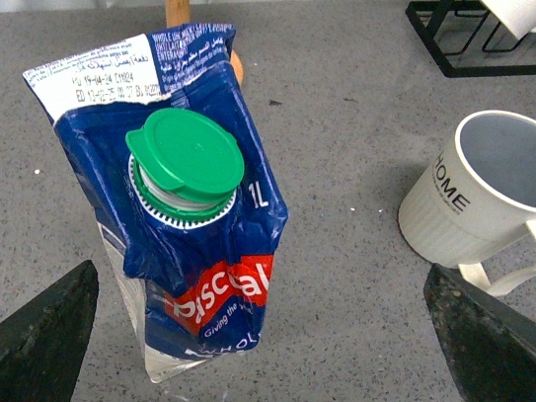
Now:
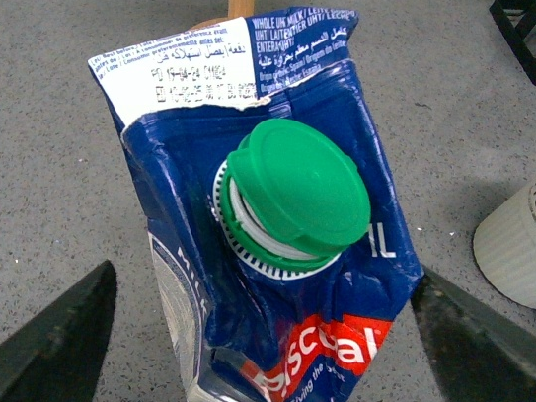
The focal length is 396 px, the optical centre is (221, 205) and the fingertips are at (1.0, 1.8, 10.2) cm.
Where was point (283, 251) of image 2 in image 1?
[180, 204]
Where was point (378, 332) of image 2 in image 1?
[265, 265]
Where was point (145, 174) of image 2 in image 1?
[72, 155]
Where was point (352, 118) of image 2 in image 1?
[231, 104]
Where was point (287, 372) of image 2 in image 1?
[201, 305]
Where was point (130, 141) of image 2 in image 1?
[59, 132]
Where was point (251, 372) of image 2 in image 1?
[170, 305]
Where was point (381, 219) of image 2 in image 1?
[257, 178]
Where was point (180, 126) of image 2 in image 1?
[97, 119]
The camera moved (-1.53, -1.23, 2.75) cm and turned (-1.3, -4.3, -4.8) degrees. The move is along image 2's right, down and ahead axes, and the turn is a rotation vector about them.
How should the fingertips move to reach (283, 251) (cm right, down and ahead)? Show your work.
In image 1: (180, 204)
Lens distortion: small
With the camera's turn undone = (180, 204) rotated by (1.3, 4.3, 4.8) degrees = (210, 193)
Disparity in x = 210 - 283 = -73 px
Pixels from centre = 210 - 221 = -11 px
Depth = (focal length × move right - pixels from centre × move ahead) / disparity = (396 × (-1.53) - (-11) × 2.75) / (-73) = (-605.88 - (-30.25)) / (-73) = -575.63 / (-73) = 7.9 cm
Right of the camera = (x - centre x) × depth / focal length = (283 - 221) × 7.9 / 396 = 1.2 cm
Down from the camera = (y - centre y) × depth / focal length = (251 - 205) × 7.9 / 396 = 0.9 cm
From the fingertips = (right, down, depth) - fingertips = (1.2, 0.9, 7.9) - (1.0, 1.8, 10.2) = (0.2, -0.9, -2.3) cm
If I closed now, would that point be between the fingertips? no
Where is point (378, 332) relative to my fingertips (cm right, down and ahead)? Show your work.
In image 1: (265, 265)
Lens distortion: small
With the camera's turn undone = (265, 265) rotated by (1.3, 4.3, 4.8) degrees = (290, 261)
Disparity in x = 290 - 378 = -88 px
Pixels from centre = 290 - 221 = 69 px
Depth = (focal length × move right - pixels from centre × move ahead) / disparity = (396 × (-1.53) - 69 × 2.75) / (-88) = (-605.88 - 189.75) / (-88) = -795.63 / (-88) = 9.0 cm
Right of the camera = (x - centre x) × depth / focal length = (378 - 221) × 9.0 / 396 = 3.6 cm
Down from the camera = (y - centre y) × depth / focal length = (332 - 205) × 9.0 / 396 = 2.9 cm
From the fingertips = (right, down, depth) - fingertips = (3.6, 2.9, 9.0) - (1.0, 1.8, 10.2) = (2.6, 1.1, -1.2) cm
If I closed now, would that point be between the fingertips? maybe
